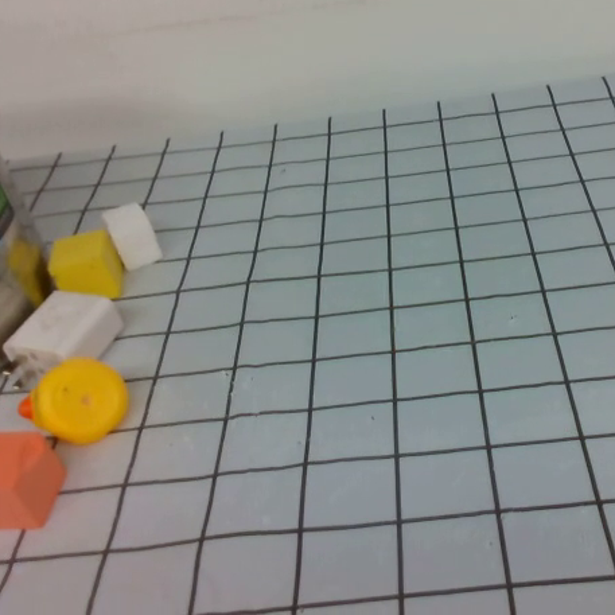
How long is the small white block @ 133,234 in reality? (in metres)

Best guess, 0.043 metres.

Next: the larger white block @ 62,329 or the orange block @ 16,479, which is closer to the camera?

The orange block is closest.

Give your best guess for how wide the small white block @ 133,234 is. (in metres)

Roughly 0.028 metres.

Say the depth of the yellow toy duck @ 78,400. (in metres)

It's about 0.449 metres away.

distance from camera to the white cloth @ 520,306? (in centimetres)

Maybe 51.0 centimetres.

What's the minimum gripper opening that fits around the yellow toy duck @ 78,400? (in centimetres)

Looks like 4.7 centimetres.

